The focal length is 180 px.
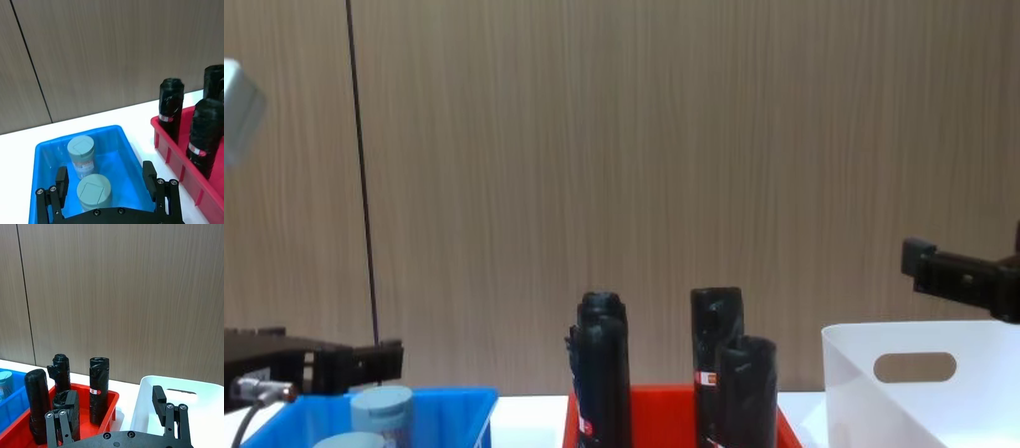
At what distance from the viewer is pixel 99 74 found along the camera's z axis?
487mm

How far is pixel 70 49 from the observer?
16.98 inches

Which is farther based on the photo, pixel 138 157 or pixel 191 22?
pixel 191 22

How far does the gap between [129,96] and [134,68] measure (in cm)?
8.7

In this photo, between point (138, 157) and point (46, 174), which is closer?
point (46, 174)

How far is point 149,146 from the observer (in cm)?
42.5

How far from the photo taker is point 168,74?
21.71 inches

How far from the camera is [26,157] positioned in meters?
0.418

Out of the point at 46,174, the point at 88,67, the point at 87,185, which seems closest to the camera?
the point at 87,185

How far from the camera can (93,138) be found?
376 mm

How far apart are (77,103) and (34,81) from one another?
5.10 inches

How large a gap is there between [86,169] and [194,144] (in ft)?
0.594

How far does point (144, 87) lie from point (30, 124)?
0.347 m

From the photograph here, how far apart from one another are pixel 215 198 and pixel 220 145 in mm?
193

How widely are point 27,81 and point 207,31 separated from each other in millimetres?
494

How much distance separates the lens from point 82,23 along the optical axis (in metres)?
0.409

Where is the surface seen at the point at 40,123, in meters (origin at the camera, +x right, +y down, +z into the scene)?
(-0.204, 0.033, 0.510)

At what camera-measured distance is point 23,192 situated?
0.347 metres

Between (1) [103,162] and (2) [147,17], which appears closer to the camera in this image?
(1) [103,162]

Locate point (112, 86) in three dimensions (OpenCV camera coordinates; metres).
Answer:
(0.000, -0.071, 0.518)

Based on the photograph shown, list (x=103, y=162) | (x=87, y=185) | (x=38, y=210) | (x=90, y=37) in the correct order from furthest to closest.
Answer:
1. (x=90, y=37)
2. (x=103, y=162)
3. (x=87, y=185)
4. (x=38, y=210)

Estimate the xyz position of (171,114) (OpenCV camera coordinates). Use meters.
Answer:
(0.107, 0.005, 0.344)

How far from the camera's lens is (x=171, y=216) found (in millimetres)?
129
